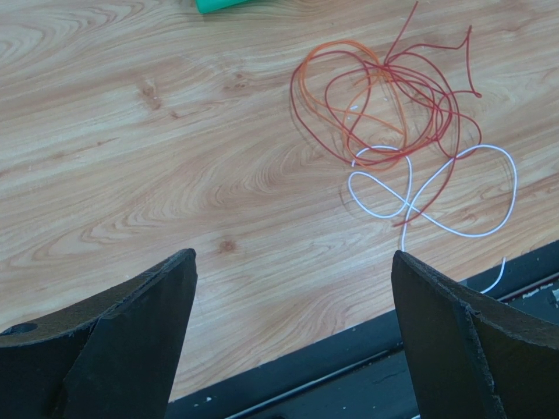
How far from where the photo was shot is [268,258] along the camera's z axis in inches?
14.58

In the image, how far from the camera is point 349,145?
15.65 inches

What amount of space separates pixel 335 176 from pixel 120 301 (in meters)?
0.318

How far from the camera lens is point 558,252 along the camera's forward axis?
40.6 centimetres

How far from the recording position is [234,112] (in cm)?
39.1

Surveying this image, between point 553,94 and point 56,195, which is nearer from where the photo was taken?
point 56,195

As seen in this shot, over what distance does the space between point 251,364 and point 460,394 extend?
29.6cm

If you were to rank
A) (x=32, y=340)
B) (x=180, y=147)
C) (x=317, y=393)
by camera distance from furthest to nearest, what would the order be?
(x=180, y=147) → (x=317, y=393) → (x=32, y=340)

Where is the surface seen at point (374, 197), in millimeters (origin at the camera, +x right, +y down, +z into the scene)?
(99, -12, 391)

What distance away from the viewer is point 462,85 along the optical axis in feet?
1.386

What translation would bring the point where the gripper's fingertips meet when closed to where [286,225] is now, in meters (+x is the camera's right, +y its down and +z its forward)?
(0.002, -0.004, 0.228)

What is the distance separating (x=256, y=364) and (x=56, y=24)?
15.31 inches

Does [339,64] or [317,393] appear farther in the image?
[339,64]

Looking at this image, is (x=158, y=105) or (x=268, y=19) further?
(x=268, y=19)

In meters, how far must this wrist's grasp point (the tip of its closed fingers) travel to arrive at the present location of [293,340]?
0.236

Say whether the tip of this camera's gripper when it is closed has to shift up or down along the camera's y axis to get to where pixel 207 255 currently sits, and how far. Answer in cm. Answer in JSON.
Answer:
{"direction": "down", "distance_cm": 2.4}

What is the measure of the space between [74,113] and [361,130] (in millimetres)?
288

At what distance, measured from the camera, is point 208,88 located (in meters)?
0.392

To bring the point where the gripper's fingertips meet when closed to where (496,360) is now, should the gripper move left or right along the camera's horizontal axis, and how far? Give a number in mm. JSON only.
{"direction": "right", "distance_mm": 35}

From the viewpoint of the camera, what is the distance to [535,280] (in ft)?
1.319

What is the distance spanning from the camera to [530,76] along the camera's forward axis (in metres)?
0.434

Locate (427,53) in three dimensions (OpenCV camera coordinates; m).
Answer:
(0.169, -0.178, 0.424)

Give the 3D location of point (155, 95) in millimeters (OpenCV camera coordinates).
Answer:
(-124, -115, 386)

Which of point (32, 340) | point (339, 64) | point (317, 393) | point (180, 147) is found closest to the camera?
point (32, 340)

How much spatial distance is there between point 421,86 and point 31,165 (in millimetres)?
408

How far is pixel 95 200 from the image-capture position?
36.4cm

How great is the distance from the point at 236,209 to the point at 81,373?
30.6 centimetres
